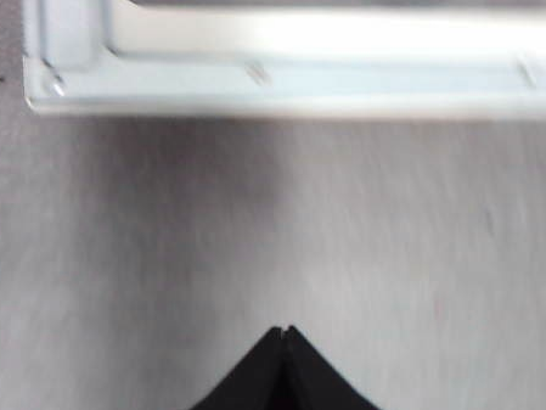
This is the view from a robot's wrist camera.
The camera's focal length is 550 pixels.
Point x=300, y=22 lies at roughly 24 centimeters from the camera.
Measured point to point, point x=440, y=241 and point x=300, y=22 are 13 centimeters apart.
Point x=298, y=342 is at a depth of 12 centimeters.
